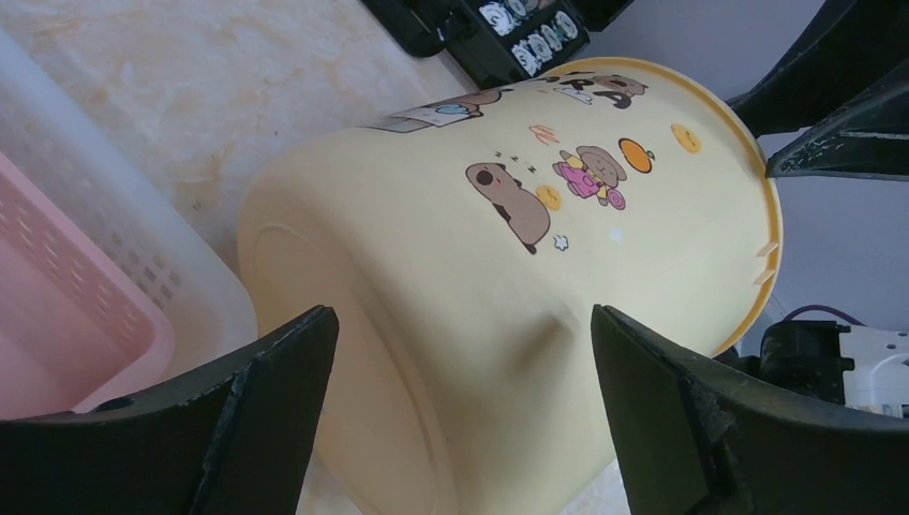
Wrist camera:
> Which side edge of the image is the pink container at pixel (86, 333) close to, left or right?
left
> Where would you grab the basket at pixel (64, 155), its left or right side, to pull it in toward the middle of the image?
right
